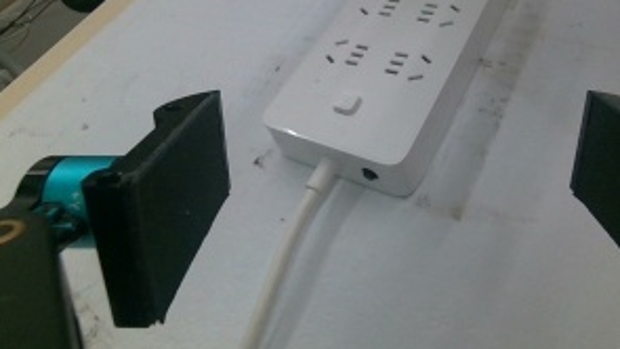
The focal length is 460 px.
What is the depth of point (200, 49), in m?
0.355
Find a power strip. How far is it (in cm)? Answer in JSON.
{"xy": [364, 106], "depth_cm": 23.4}
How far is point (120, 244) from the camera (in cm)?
6.9
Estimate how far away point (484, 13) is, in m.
0.260
